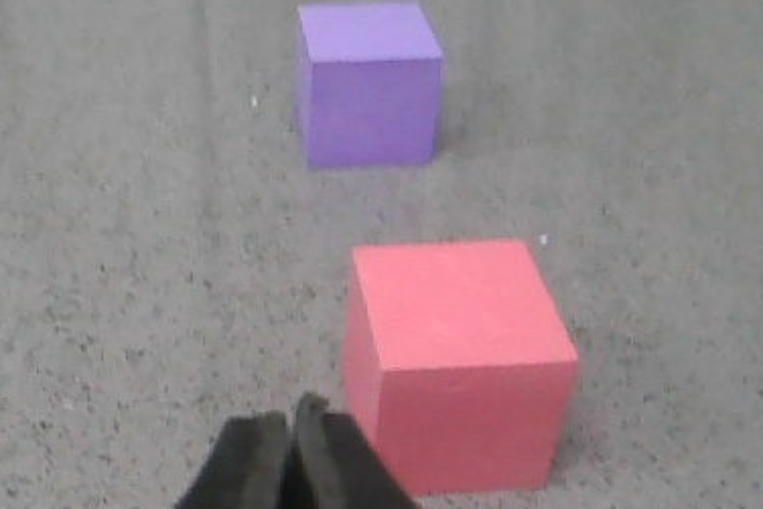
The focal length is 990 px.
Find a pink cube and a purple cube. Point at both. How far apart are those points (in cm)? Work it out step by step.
Pink cube: pixel (459, 351), depth ~ 29.6 cm
Purple cube: pixel (370, 88), depth ~ 45.8 cm
Offset in the image plane ~ 10.6 cm
Depth offset = 45.8 - 29.6 = 16.2 cm
Total distance = sqrt(offset in the image plane**2 + depth offset**2) = sqrt(10.6**2 + 16.2**2) = 19.4 cm
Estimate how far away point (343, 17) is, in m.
0.482
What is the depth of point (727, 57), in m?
0.581
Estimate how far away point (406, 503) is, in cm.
9.6
